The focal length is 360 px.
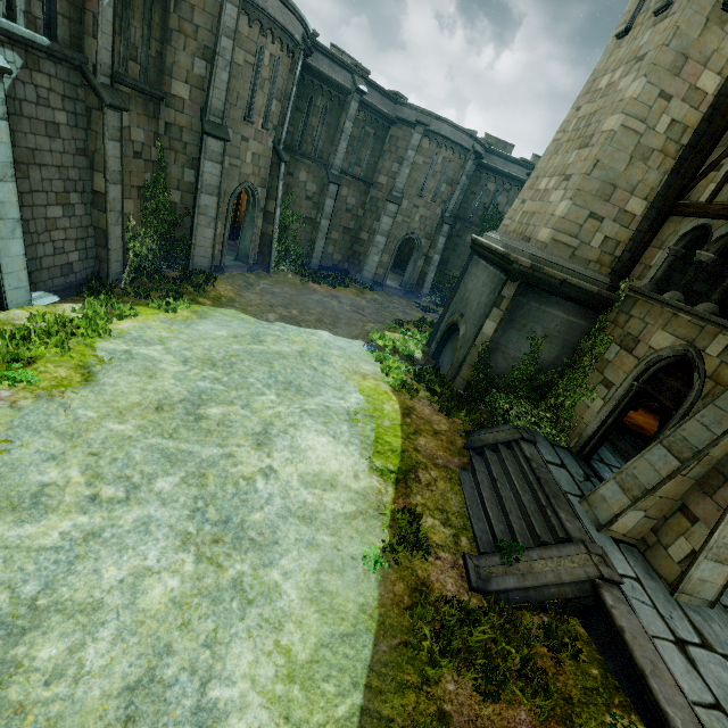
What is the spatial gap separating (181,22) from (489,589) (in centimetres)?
1807

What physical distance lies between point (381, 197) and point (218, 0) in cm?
1264

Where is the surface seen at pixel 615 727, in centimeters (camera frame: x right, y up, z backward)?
(333, -480, -481)

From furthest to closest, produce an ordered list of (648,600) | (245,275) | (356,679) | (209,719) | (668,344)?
1. (245,275)
2. (668,344)
3. (648,600)
4. (356,679)
5. (209,719)

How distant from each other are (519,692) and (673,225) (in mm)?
10769

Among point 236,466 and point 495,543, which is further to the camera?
point 495,543

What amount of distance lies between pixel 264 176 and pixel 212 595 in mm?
16972

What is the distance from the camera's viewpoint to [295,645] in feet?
15.8

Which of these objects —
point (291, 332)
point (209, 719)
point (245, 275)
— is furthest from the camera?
point (245, 275)

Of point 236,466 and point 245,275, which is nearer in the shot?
point 236,466

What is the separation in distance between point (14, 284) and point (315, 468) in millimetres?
8197

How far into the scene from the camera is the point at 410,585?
20.2 feet

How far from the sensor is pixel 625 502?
7.08 m

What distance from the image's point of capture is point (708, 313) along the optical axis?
7.47 metres

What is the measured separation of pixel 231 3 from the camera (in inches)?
473

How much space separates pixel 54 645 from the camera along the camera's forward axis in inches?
158

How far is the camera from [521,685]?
5234mm

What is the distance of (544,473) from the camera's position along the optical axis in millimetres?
8578

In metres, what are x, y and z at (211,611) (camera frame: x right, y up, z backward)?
(-2.03, -3.28, -4.82)

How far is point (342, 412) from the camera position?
9.30m

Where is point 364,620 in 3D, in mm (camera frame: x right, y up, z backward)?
(8, -3804, -5398)

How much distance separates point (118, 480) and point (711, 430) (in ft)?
33.1
